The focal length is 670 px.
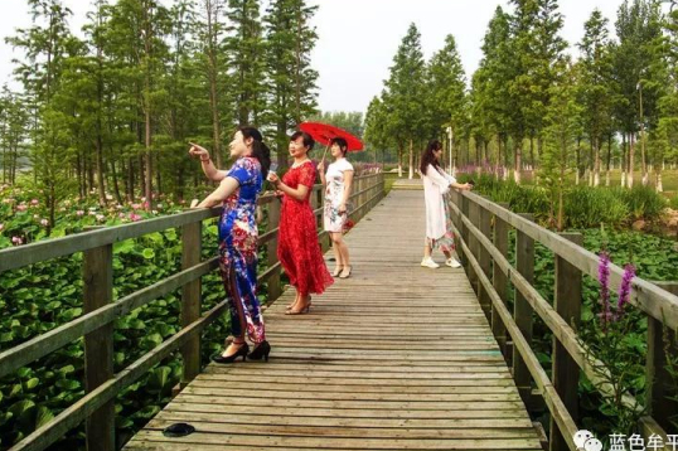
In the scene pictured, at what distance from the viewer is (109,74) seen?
2678 centimetres

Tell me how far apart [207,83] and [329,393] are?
28346 millimetres

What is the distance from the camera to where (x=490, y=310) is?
6011 mm

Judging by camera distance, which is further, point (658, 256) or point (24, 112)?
point (24, 112)

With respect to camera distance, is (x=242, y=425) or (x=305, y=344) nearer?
(x=242, y=425)

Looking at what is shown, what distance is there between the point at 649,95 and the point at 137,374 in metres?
43.9

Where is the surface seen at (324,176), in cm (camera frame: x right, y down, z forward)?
(-18, -59, 808)

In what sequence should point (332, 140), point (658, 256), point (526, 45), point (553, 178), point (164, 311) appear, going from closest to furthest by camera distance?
point (164, 311) → point (332, 140) → point (658, 256) → point (553, 178) → point (526, 45)

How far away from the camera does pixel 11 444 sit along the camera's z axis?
12.3 ft

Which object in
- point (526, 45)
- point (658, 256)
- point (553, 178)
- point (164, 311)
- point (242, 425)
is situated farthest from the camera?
point (526, 45)

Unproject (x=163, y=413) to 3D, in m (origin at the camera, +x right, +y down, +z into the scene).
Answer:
(-0.94, 1.00, 3.55)

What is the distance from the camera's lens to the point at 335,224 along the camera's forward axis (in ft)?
25.7

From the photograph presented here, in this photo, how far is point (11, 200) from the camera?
14.4 m

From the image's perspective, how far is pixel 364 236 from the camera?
1313 cm

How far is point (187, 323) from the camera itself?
4199 millimetres

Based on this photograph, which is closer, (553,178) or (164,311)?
(164,311)

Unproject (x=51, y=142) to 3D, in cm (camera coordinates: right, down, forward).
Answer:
(-508, -146, 1175)

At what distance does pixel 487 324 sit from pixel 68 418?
12.6 feet

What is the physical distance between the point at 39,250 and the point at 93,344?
606 mm

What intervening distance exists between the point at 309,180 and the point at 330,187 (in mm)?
2328

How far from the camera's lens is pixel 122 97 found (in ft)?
90.8

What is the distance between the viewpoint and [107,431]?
3.00 metres

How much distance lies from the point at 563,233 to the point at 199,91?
29.4 metres
